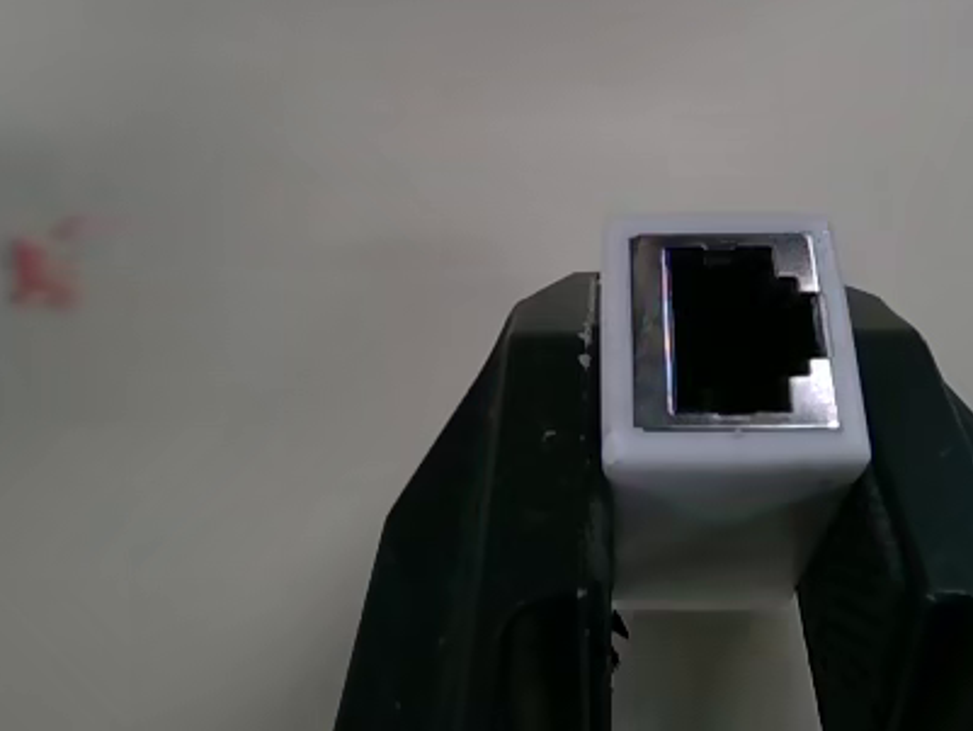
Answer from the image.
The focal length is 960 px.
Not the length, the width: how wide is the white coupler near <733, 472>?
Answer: around 0.018m
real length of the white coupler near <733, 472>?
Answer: around 0.034m
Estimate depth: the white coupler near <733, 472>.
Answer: around 0.066m
